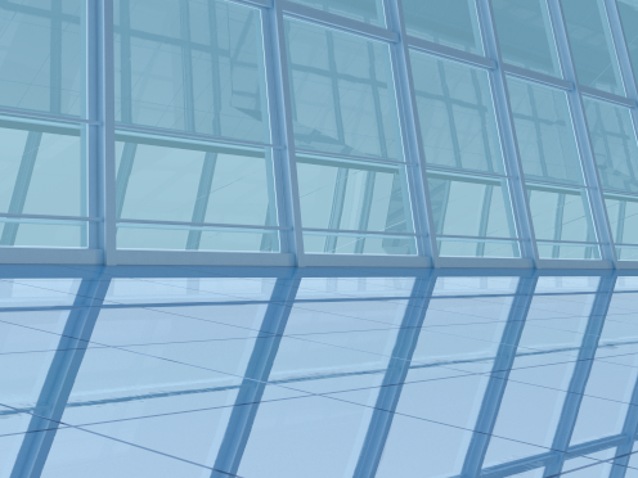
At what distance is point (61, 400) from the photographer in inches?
139

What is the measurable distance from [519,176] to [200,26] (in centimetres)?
3957

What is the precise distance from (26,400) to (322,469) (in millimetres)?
976

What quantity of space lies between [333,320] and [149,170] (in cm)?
4652

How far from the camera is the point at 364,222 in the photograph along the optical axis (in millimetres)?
43651

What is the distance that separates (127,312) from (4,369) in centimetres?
174

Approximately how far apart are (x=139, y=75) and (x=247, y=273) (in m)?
45.2

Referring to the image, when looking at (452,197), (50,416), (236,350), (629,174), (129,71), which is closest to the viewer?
(50,416)

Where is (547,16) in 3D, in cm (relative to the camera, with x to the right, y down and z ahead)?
(823, -754, 3942)

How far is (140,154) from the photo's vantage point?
52.2 metres

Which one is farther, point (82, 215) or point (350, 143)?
point (82, 215)

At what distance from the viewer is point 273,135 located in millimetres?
9986

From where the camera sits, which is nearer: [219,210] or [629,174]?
[629,174]

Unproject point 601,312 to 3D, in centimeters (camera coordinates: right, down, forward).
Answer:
(190, 49, 789)

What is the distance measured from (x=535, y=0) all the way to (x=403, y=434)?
38.3 m

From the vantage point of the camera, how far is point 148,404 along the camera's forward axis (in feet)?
11.7

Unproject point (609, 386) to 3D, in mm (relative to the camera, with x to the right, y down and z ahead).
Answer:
(1127, 548, 4639)

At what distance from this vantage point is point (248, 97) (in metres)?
48.8

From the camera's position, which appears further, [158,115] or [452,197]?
[158,115]

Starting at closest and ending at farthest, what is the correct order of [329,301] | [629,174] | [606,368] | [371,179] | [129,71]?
[606,368] → [329,301] → [629,174] → [371,179] → [129,71]

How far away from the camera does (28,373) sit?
12.8 ft

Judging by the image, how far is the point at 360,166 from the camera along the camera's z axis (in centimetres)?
4408

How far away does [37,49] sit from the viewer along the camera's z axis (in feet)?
182
